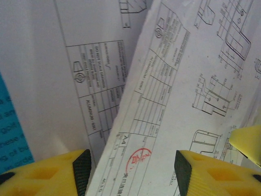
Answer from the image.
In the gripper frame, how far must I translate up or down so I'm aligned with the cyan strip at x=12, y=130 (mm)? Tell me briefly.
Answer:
A correction of 21 mm up.
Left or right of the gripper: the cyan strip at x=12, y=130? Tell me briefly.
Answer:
Left!
